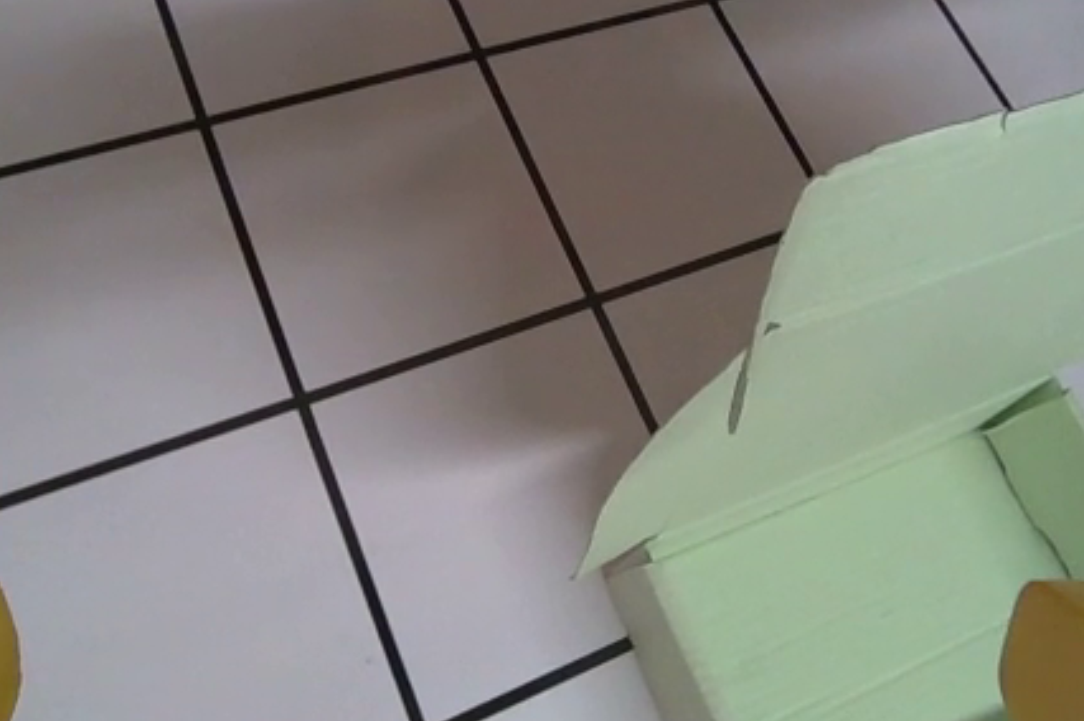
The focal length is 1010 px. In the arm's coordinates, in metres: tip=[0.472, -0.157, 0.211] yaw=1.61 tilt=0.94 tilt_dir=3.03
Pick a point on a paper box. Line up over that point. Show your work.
Paper box: pixel (818, 547)
Where the gripper would land: (354, 712)
Gap right in the picture ≈ 0.140 m
Gap up in the picture ≈ 0.050 m
Picture right, in the arm's axes = (cos(yaw), sin(yaw)) = (cos(1.61), sin(1.61)) = (-0.039, 0.999)
Picture up, in the arm's axes = (-sin(yaw), cos(yaw)) = (-0.999, -0.039)
Move = gap right · picture right + gap up · picture up = 0.140 · (-0.039, 0.999) + 0.050 · (-0.999, -0.039) = (-0.055, 0.138) m
New position = tip + move = (0.472, -0.157) + (-0.055, 0.138) = (0.417, -0.019) m
Distance to move = √((-0.055)² + 0.138²) = 0.149 m
Lined up before the move (within 0.02 m)? 0.149 ≥ 0.02, so no
